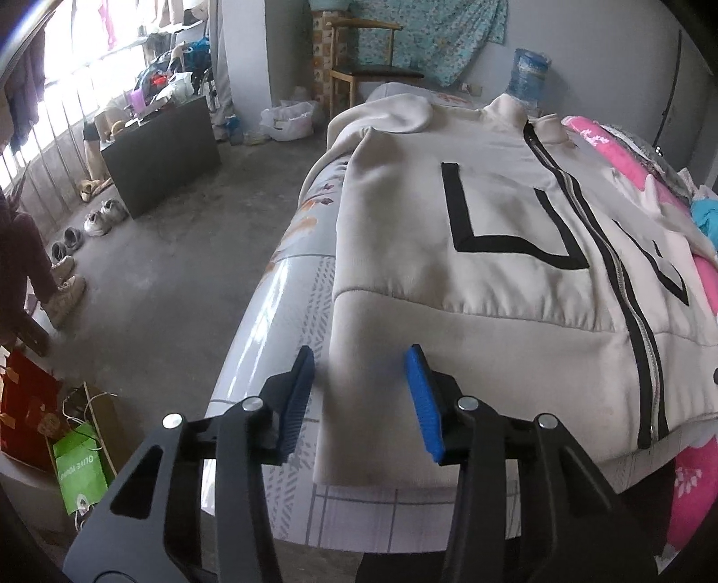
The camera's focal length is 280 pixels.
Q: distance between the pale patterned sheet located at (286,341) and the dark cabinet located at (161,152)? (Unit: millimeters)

1349

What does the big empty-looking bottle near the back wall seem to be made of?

Clear bluish plastic

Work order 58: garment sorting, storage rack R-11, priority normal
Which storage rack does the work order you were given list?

R-11

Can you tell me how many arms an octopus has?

An octopus has eight arms.

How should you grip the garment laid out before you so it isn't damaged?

Pinch the fabric gently, avoiding the zip

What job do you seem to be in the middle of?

Folding or smoothing a jacket

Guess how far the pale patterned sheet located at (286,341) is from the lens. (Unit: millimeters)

128

